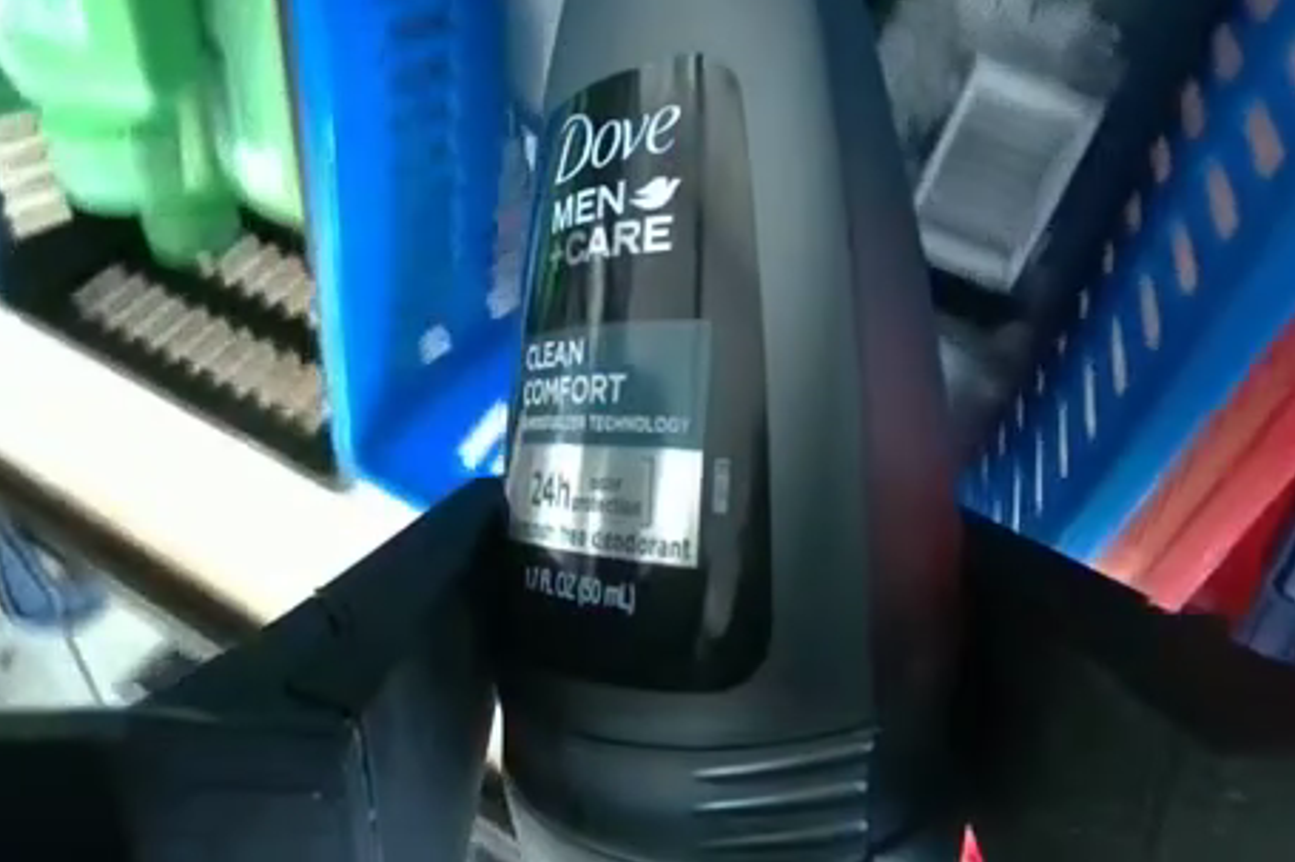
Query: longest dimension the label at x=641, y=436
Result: 2.0 inches
